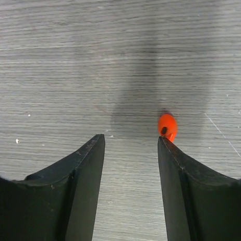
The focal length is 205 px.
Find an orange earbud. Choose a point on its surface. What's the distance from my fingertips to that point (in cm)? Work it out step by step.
Where the fingertips would meet: at (129, 140), depth ~ 14.9 cm
Orange earbud: at (167, 126), depth ~ 14.4 cm
Ahead = object depth - fingertip depth = 14.4 - 14.9 = -0.5 cm
Right of the fingertips ~ 2.7 cm
Down from the fingertips ~ -1.0 cm
Distance = sqrt(ahead**2 + right**2 + down**2) = sqrt((-0.5)**2 + 2.7**2 + (-1.0)**2) = 2.9 cm
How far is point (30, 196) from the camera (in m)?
0.047
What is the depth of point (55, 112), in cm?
16.5
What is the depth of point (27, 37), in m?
0.140
